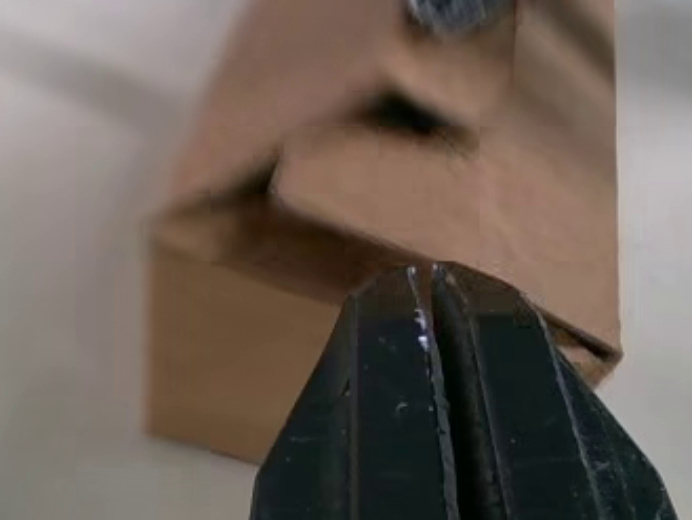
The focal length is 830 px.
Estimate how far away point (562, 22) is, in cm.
15.6
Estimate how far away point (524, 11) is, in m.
0.15
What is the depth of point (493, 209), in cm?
11.7
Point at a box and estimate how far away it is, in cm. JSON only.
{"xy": [360, 144], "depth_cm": 11.4}
